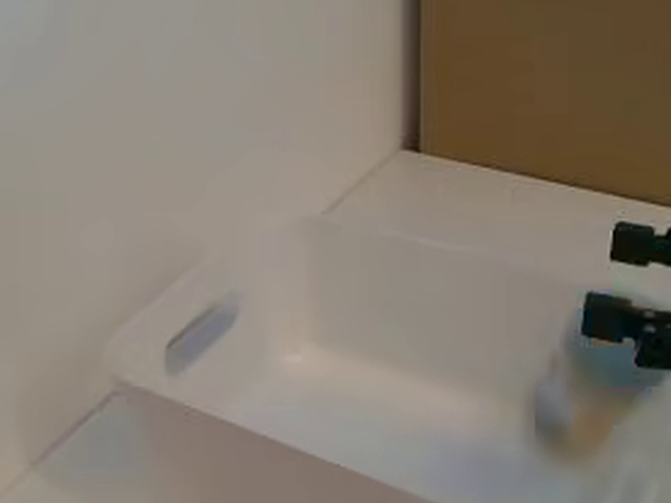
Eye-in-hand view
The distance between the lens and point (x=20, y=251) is 568 mm.
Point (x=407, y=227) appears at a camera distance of 858 mm.
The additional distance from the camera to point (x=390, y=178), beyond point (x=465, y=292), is 321 mm.
